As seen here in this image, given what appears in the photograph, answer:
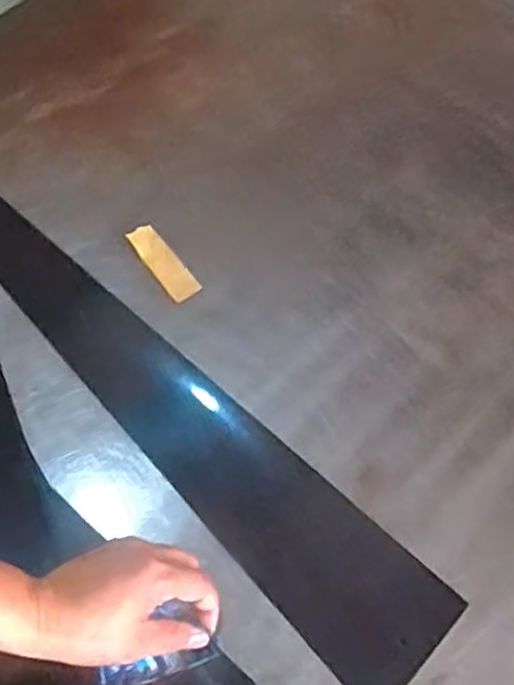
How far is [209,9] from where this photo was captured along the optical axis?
80.1cm

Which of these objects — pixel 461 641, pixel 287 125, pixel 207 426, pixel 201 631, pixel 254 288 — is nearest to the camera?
pixel 201 631

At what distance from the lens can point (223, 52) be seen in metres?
0.760

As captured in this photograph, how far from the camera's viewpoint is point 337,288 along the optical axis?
63.8cm

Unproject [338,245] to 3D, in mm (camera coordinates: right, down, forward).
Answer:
(69, -86, 656)

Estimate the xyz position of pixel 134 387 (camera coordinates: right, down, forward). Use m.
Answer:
(-0.101, 0.037, 0.577)

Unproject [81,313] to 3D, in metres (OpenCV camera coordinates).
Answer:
(-0.151, -0.024, 0.599)

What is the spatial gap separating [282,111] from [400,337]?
261 millimetres

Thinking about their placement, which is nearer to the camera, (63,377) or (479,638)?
(479,638)

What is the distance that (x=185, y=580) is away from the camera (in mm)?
453

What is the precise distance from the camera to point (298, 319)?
0.622 m

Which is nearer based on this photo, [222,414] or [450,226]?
[222,414]

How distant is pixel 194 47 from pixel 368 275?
12.64 inches

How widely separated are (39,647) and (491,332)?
434 mm

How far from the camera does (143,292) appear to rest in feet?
2.021

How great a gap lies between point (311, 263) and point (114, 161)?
21.3 cm

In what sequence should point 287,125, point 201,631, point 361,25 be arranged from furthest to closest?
point 361,25, point 287,125, point 201,631

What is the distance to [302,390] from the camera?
1.936 ft

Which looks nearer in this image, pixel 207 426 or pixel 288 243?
pixel 207 426

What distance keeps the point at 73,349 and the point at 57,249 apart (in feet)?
0.311

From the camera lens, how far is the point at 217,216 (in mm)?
663

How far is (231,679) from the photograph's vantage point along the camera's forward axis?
0.477 meters

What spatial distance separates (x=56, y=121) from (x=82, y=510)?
0.394 metres
